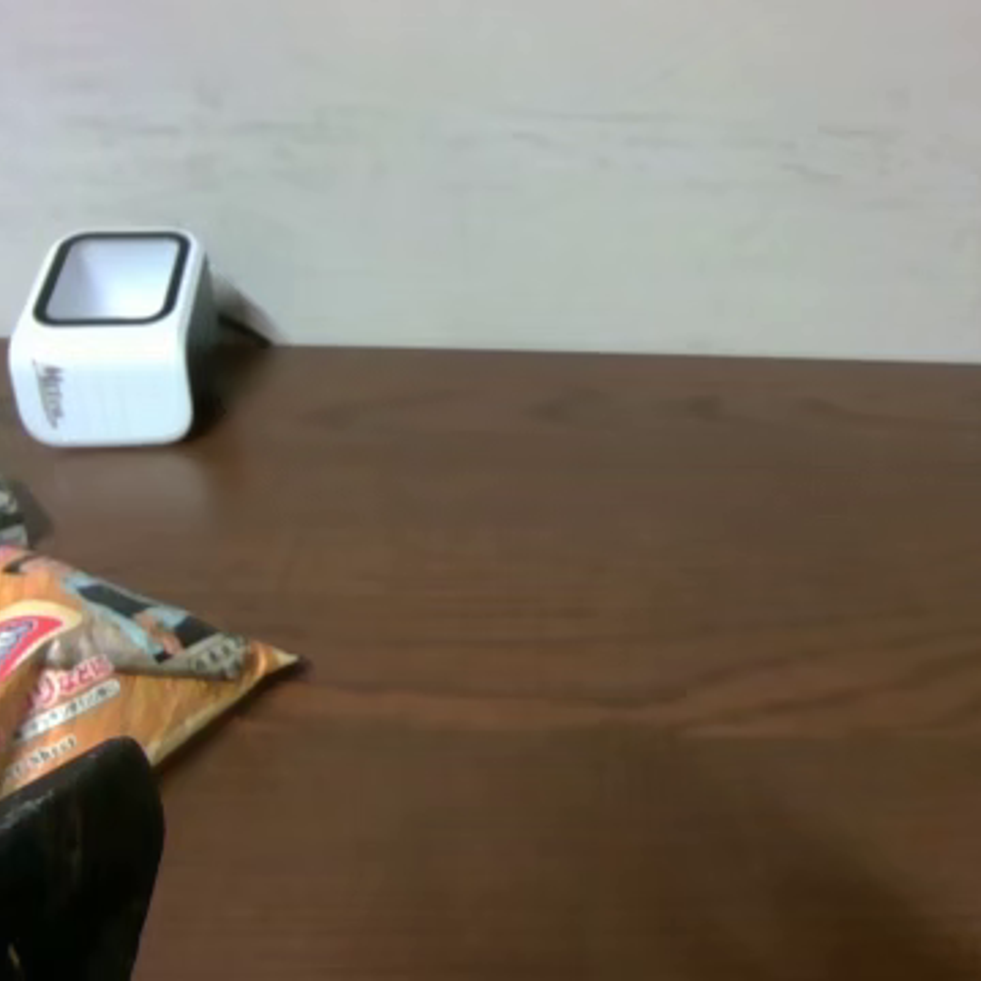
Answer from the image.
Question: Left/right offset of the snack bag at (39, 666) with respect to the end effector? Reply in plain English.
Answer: About 17.7 cm to the left.

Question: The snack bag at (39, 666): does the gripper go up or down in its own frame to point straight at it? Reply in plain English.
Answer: Go down.

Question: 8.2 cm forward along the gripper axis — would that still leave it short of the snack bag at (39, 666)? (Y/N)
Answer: Y.

